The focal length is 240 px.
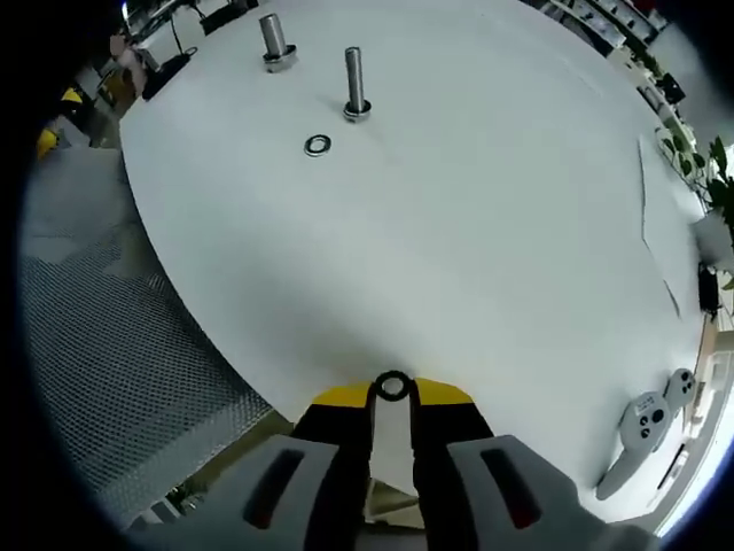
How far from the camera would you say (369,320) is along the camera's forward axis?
13.2 cm

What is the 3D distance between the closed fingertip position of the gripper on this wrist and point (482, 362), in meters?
0.05

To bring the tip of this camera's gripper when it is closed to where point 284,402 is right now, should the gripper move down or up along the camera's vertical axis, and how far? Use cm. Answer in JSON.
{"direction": "down", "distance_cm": 2.1}

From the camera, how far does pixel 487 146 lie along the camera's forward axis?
0.498 ft

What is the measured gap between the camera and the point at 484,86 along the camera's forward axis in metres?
0.17

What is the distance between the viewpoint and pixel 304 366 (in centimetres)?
12.7

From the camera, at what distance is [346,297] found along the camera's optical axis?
0.13 meters

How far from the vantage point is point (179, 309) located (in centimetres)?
13.8

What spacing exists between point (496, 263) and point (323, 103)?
17.4 centimetres

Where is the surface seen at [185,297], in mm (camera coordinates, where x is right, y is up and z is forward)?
(-140, -16, 129)

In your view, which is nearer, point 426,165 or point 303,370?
point 303,370

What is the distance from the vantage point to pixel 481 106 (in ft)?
0.52

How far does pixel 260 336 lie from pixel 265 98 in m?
0.20

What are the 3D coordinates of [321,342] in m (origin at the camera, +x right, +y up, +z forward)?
(-0.034, -0.038, 0.129)

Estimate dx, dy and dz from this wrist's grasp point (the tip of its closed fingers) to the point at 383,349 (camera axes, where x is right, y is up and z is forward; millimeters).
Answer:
(-11, 14, 2)

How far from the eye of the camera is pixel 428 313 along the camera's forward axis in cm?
13.3

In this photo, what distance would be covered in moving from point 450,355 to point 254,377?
0.12 metres

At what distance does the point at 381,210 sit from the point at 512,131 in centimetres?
13.7

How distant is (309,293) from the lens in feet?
0.44

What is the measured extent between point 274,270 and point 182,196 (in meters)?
0.12

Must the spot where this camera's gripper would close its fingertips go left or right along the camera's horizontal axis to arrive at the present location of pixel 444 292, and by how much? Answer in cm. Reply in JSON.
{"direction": "right", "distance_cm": 2.4}

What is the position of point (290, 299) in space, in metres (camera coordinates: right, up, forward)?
(-0.053, -0.014, 0.132)

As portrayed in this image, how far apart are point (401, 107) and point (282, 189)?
0.11m
